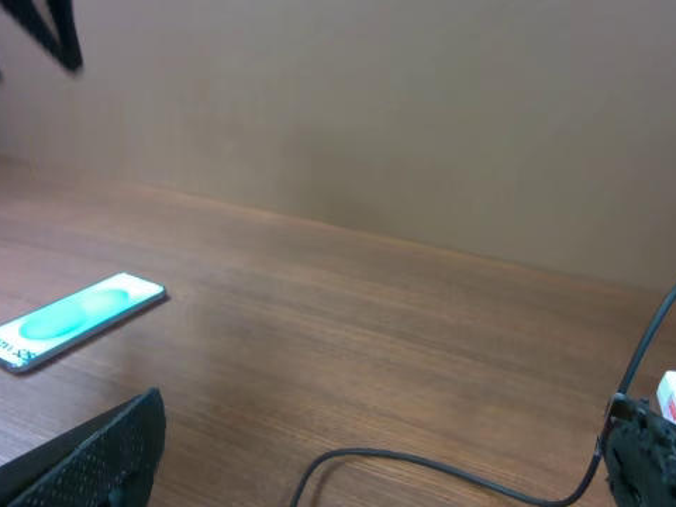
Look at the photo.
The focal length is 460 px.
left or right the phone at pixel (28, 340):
Left
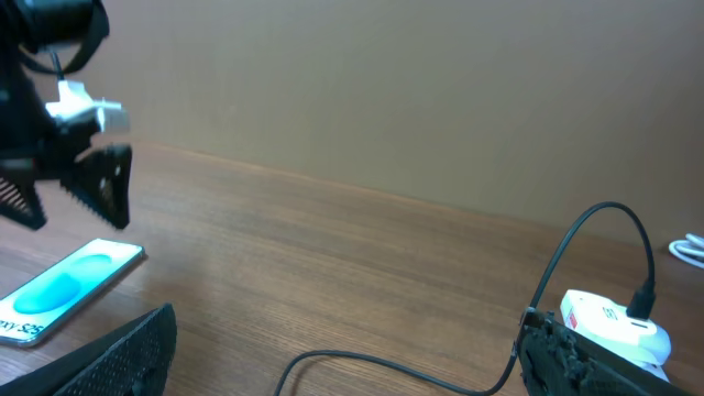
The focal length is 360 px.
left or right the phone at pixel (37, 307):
Left
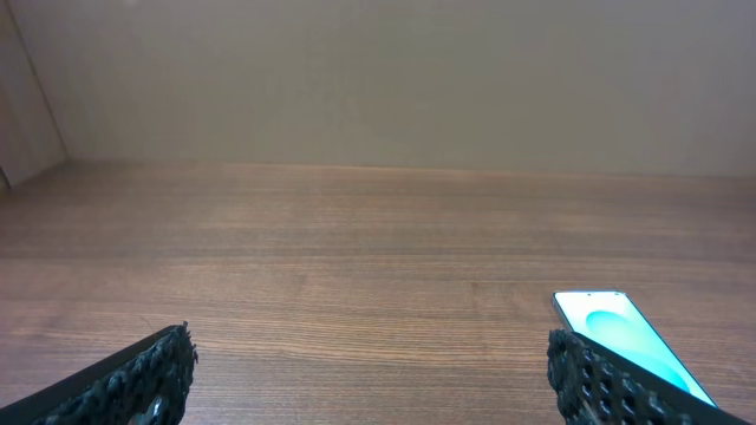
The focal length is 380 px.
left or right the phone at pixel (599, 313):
Right
